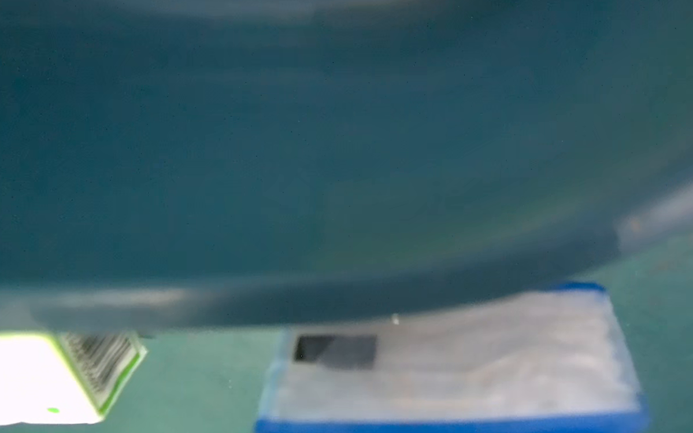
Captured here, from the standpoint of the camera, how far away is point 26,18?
0.313ft

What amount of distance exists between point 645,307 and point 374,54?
119 millimetres

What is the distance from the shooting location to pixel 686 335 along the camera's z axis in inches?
4.75

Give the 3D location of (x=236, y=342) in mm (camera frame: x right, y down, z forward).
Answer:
(-35, 39, 139)

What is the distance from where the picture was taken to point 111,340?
0.124 m

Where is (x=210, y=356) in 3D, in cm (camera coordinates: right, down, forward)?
(-4.4, 4.5, 14.4)

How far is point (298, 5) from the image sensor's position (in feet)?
0.281

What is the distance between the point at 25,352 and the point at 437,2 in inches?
4.73

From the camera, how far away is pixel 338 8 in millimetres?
85

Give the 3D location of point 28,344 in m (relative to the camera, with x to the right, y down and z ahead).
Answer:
(-0.071, 0.028, 0.106)

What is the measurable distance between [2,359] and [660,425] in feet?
0.752

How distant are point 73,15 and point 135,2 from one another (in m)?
0.013

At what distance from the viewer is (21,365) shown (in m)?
0.110

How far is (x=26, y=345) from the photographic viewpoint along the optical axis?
0.349 feet

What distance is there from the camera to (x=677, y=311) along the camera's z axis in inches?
4.56

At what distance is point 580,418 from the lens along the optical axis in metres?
0.053
